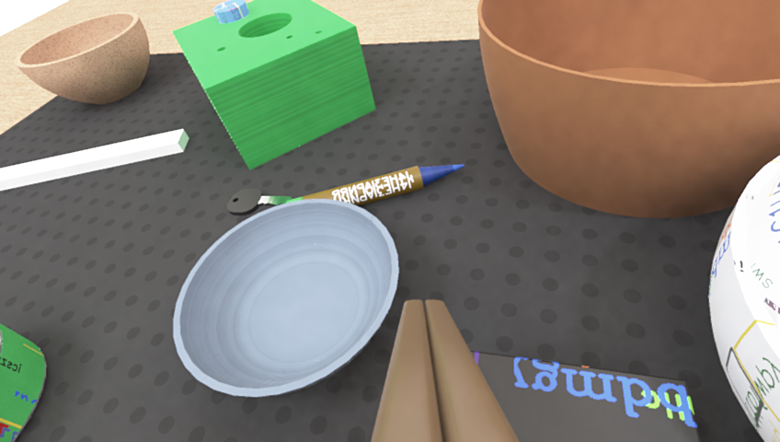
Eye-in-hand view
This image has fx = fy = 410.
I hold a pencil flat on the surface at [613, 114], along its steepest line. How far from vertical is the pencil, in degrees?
7
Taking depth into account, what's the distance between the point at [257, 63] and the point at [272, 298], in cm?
15
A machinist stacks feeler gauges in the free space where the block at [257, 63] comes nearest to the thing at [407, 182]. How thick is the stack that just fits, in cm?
7
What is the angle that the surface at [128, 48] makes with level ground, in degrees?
81
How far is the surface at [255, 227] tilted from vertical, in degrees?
22
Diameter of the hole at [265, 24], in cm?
4
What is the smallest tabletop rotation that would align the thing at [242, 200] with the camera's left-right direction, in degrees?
11
